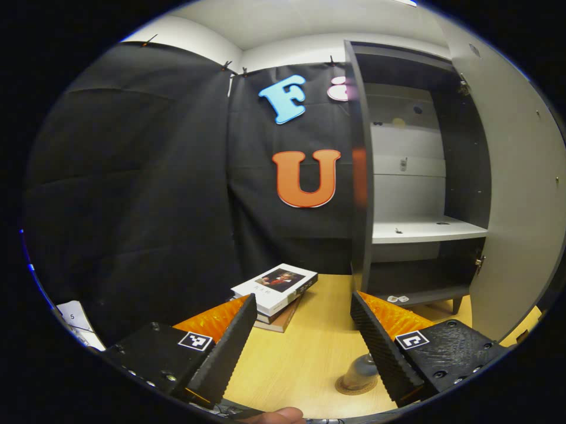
In this picture, how far from the camera is the surface at (176, 193) in mm?
672
Which one is deeper in the image, the surface at (409, 234) or the surface at (219, 252)?
surface at (219, 252)
As seen in the photo, which lies farther from the camera: the surface at (336, 341) or the surface at (441, 252)?
surface at (441, 252)
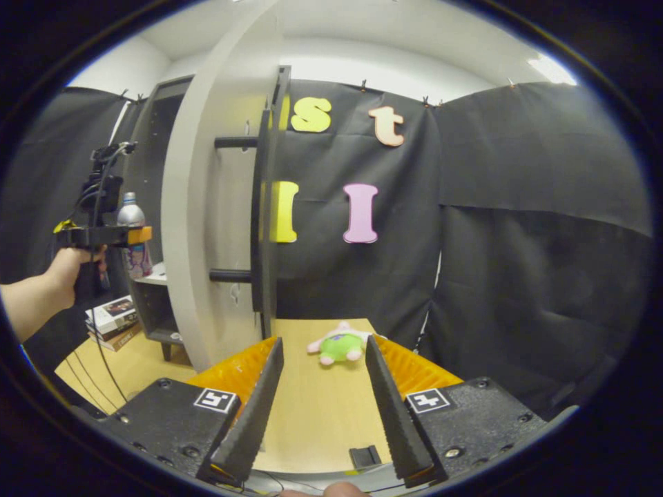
In this picture, how far from the camera is the surface at (457, 364) in mm?
794
Which one is deeper in the image, the small plush toy at (335, 346) or the surface at (291, 264)?
surface at (291, 264)
As seen in the photo, which lies farther from the camera: the surface at (385, 245) or the table at (314, 415)?
surface at (385, 245)
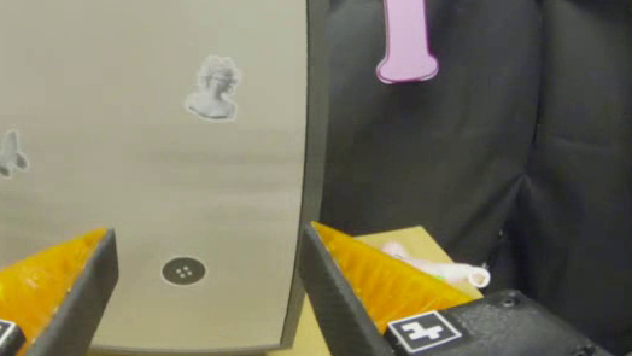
In this picture, how far from the camera is the surface at (443, 314) in mm?
92
Which one is deeper in the image, the surface at (446, 314) or the surface at (368, 181)?
surface at (368, 181)
As seen in the photo, which lies farther from the camera: the surface at (239, 11) or the surface at (247, 140)?
surface at (247, 140)
